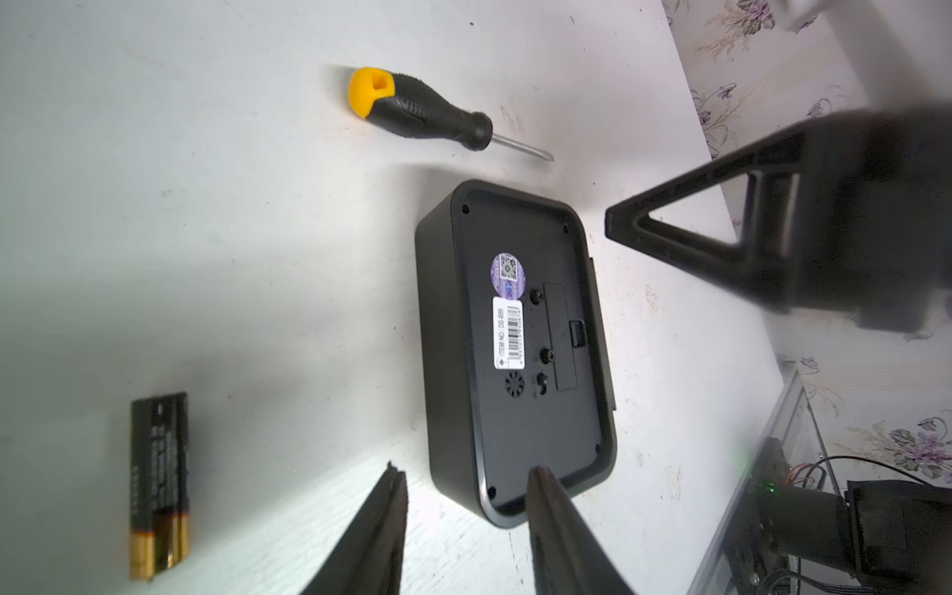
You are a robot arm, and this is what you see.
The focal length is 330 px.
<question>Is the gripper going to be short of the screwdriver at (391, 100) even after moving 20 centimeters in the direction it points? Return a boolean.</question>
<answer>False</answer>
